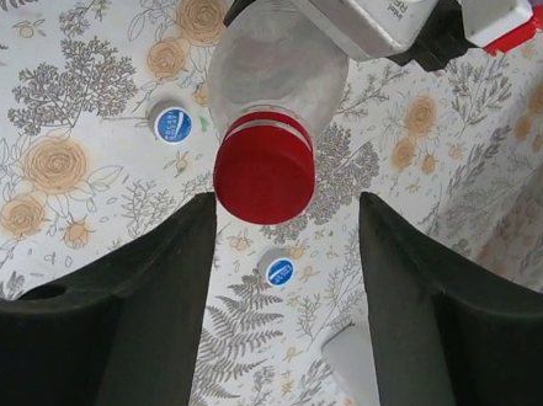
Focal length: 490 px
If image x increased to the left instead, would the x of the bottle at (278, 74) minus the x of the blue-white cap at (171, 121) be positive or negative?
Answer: negative
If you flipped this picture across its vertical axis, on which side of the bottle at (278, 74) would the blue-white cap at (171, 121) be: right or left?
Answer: right
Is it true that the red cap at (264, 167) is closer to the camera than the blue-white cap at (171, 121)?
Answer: yes
